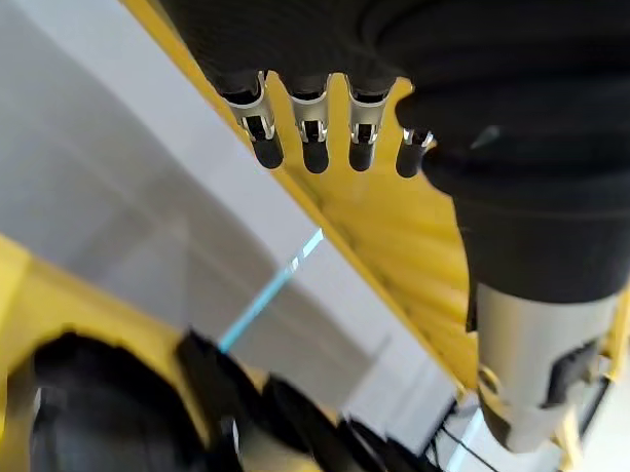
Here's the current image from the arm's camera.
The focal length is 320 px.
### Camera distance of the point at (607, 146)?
About 5.0cm from the camera.

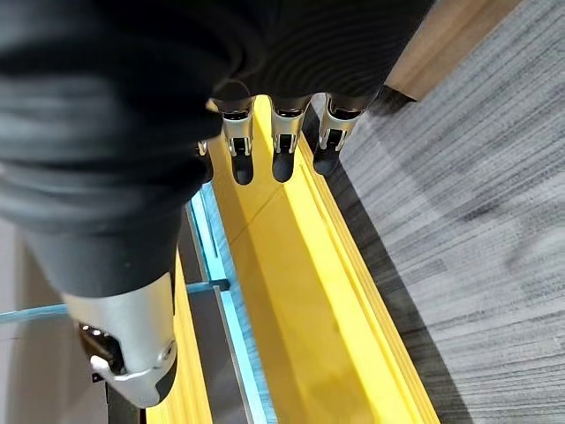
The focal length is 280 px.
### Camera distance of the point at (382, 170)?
About 61.1cm from the camera.

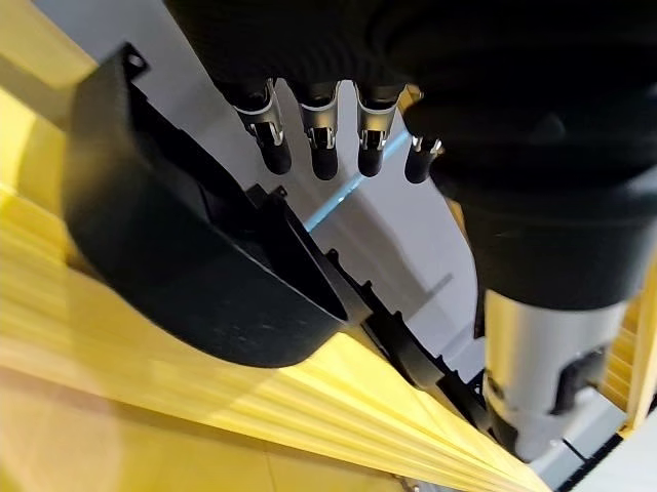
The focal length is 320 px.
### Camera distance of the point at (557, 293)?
About 6.4cm from the camera.

